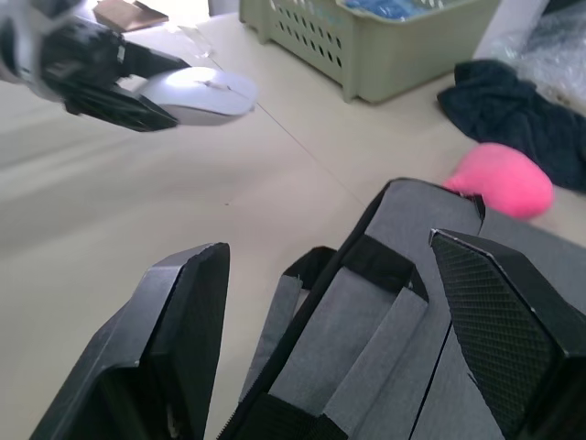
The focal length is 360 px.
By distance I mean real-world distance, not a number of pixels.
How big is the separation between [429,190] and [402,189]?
0.026 meters

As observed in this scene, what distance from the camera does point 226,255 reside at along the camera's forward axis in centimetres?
10.5

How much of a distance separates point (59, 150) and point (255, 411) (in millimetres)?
345

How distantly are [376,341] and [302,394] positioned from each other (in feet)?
0.173

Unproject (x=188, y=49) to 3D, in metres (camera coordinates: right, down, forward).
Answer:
(-0.159, -0.256, 0.547)

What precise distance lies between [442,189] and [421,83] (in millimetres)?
264

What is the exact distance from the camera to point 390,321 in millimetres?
221

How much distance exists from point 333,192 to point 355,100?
18.2 cm

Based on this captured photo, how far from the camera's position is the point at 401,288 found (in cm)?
24.1

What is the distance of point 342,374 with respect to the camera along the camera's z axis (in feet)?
0.663

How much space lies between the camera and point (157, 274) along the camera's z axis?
72 millimetres

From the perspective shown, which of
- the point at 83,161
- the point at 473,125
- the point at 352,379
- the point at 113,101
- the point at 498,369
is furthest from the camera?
the point at 473,125

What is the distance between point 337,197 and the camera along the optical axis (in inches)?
14.43

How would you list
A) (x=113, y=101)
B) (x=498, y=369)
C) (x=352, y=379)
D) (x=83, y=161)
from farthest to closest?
(x=83, y=161)
(x=113, y=101)
(x=352, y=379)
(x=498, y=369)

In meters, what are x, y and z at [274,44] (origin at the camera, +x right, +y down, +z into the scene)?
(-0.029, -0.279, 0.577)

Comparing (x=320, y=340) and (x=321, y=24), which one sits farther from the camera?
(x=321, y=24)

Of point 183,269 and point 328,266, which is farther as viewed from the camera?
point 328,266

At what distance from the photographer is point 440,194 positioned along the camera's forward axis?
321 mm

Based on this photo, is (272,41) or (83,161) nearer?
(83,161)

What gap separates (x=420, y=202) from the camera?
31.1 cm

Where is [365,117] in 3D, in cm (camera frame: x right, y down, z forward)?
(9.4, -12.9, 46.3)

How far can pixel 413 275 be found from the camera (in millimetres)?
248

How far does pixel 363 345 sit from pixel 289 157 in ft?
0.790
